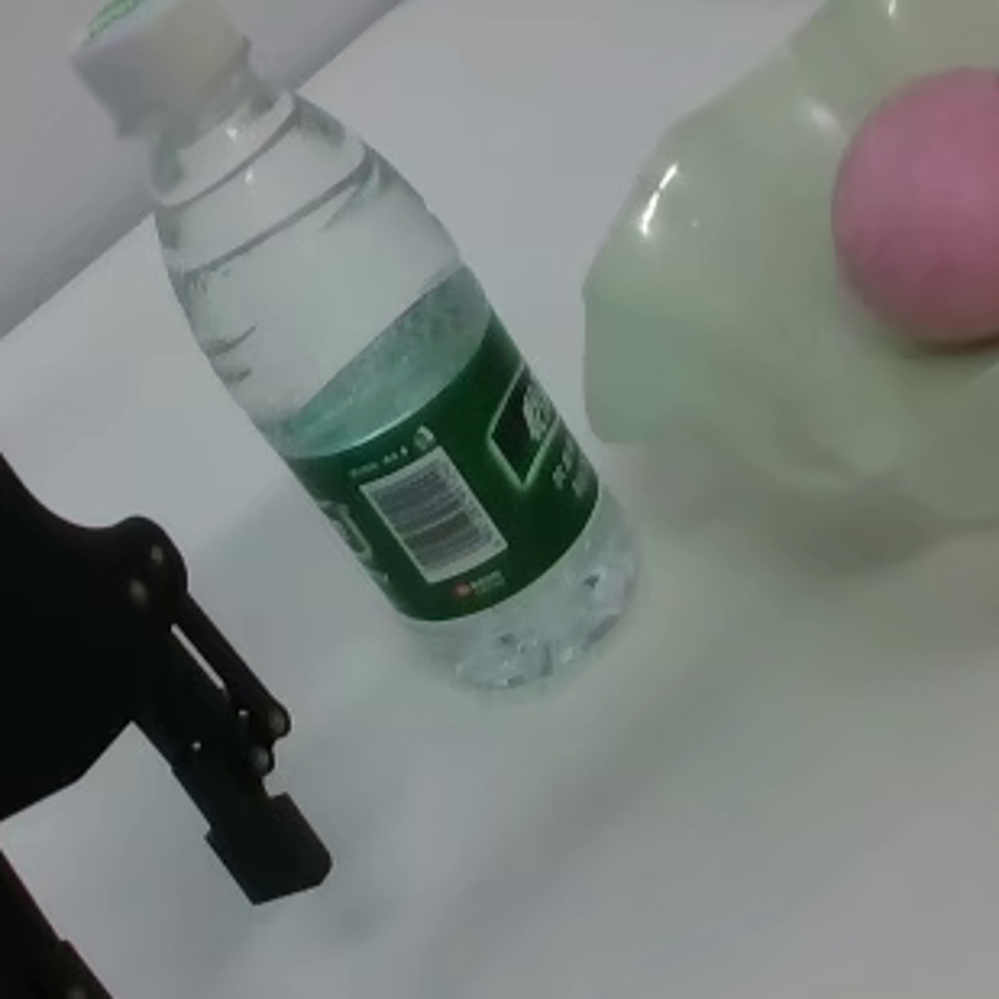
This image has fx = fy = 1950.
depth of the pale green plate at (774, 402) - 47.5cm
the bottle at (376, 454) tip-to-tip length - 18.0cm
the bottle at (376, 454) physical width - 5.9cm
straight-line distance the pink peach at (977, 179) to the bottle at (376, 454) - 14.7cm
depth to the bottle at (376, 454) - 42.6cm
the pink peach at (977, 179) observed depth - 43.8cm
